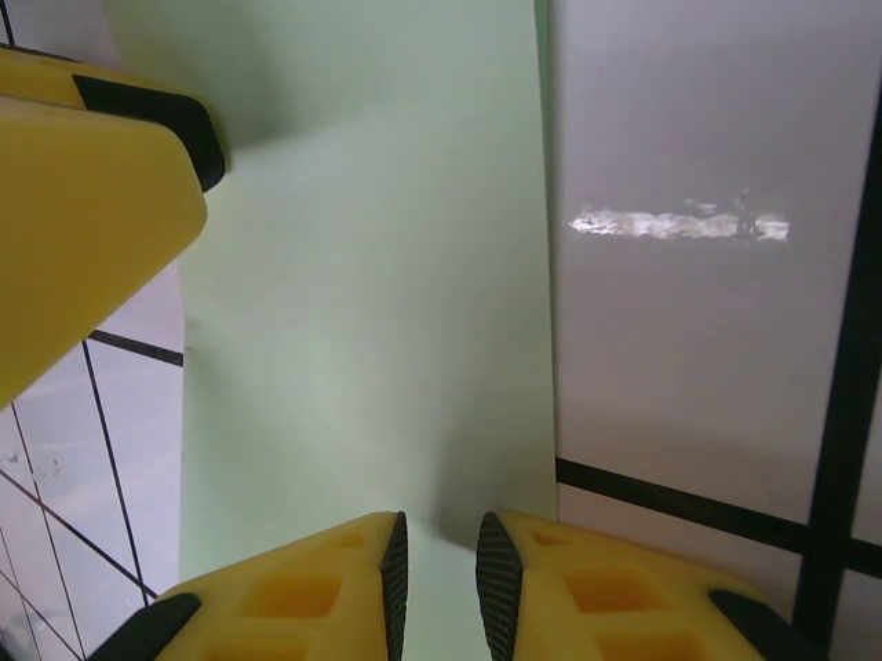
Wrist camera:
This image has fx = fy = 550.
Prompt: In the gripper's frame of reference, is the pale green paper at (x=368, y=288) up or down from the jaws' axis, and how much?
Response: up by 3.8 centimeters

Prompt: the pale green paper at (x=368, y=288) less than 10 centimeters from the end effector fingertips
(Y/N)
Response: Y

